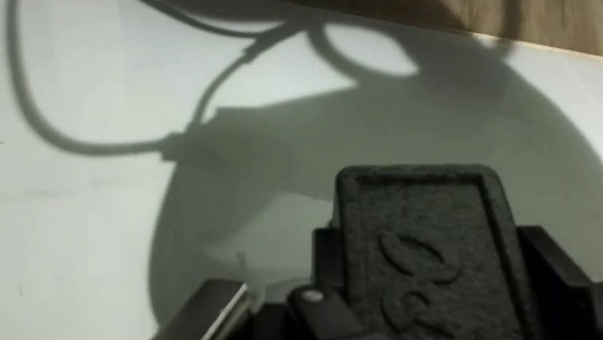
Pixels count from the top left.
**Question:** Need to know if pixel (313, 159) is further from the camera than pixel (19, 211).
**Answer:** Yes

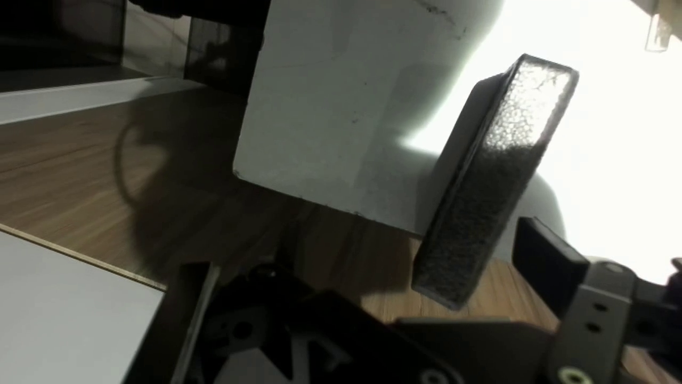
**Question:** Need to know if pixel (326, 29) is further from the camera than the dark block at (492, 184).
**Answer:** Yes

